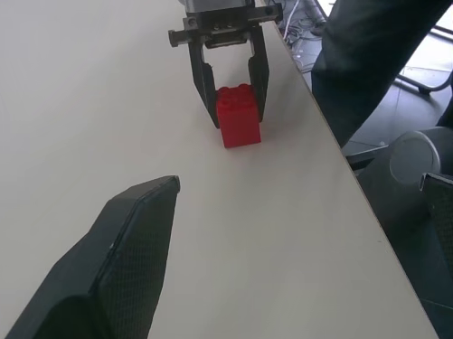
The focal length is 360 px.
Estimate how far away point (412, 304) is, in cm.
21.3
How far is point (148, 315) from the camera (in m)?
0.077
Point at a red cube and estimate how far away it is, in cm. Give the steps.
Position in the image: (238, 116)
Opposite edges: (233, 88), (243, 145)
Span in pixels = sqrt((243 - 233)^2 + (145 - 88)^2) = 58 px
True span ≈ 5.0 cm
Depth = focal length * true span / span in pixels = 360 * 5.0 / 58 = 31.0 cm
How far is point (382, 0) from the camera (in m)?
0.548
